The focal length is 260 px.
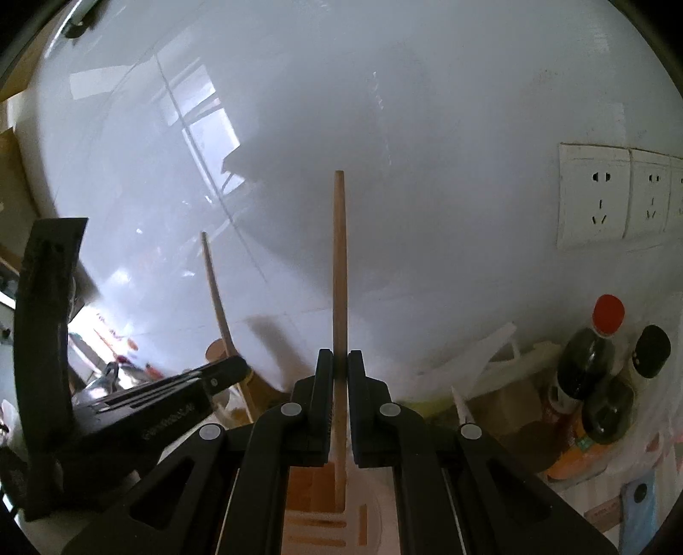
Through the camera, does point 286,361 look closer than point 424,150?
No

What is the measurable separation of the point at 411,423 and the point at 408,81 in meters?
0.183

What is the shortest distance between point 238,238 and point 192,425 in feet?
0.543

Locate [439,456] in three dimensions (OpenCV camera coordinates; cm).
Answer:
(2.9, 4.8, 6.0)

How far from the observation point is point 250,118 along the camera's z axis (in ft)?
0.513

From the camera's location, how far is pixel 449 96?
0.125m

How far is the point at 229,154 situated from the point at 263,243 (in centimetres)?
8.5

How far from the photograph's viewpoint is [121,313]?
1.191 feet

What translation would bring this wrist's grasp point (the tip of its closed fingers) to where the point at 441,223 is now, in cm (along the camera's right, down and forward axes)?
(7.7, -8.7, 5.6)

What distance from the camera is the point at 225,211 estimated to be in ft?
0.692

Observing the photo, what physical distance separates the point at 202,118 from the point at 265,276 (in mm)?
158

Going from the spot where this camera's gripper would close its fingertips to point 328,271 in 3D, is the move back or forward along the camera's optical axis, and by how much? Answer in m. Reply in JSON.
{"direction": "forward", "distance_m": 0.103}

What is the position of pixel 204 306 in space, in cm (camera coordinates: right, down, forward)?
(-16.6, 2.1, 29.4)

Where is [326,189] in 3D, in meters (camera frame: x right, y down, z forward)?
(-0.010, -0.075, 0.186)

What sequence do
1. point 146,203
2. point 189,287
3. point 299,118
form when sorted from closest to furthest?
point 299,118 → point 146,203 → point 189,287

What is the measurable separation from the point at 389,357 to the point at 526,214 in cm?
20.2

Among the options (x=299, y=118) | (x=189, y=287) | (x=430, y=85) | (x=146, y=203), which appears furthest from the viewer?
(x=189, y=287)

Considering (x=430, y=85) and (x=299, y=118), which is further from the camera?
(x=299, y=118)

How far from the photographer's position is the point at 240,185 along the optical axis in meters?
0.194

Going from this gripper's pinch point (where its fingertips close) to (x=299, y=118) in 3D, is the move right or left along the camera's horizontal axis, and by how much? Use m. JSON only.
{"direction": "left", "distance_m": 0.029}

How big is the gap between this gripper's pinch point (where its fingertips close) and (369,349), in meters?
0.157

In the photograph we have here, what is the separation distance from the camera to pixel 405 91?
0.130 metres

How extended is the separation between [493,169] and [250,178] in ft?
0.607

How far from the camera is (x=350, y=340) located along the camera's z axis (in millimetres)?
278

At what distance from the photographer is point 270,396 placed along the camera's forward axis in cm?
29.9

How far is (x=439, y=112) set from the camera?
5.30 inches
